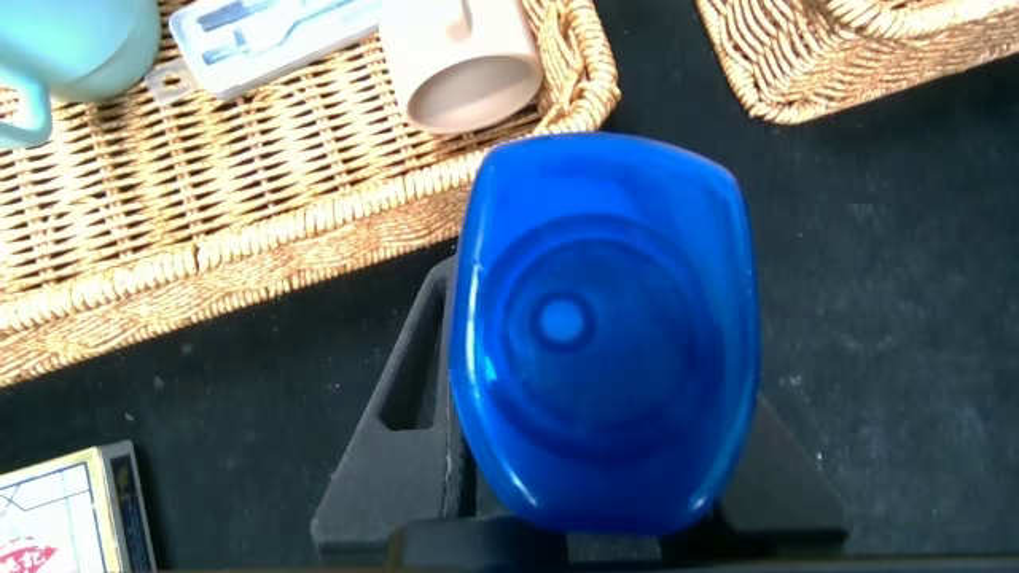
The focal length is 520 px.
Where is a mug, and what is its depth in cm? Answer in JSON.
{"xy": [457, 42], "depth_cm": 17.0}
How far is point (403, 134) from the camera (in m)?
0.218
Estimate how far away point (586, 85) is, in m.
0.161
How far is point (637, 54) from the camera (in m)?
0.238
